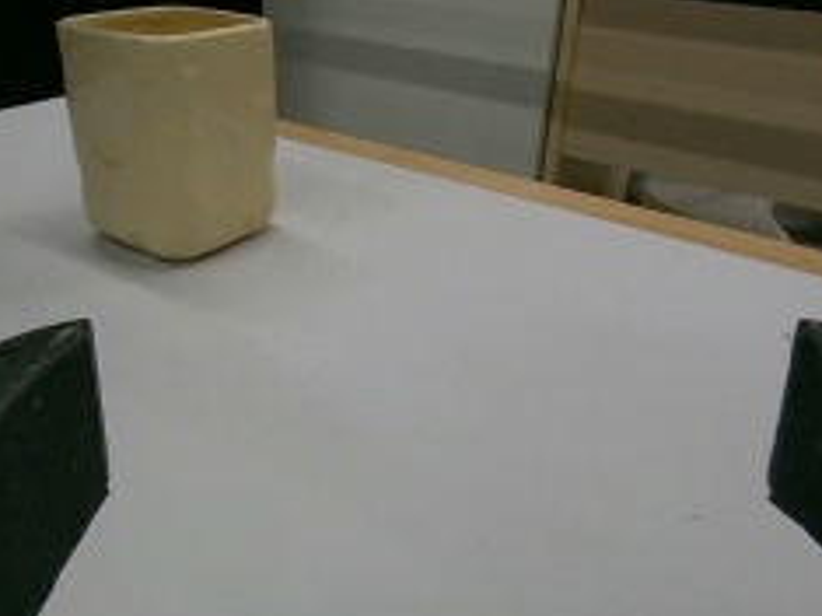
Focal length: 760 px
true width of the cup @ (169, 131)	9.7 cm
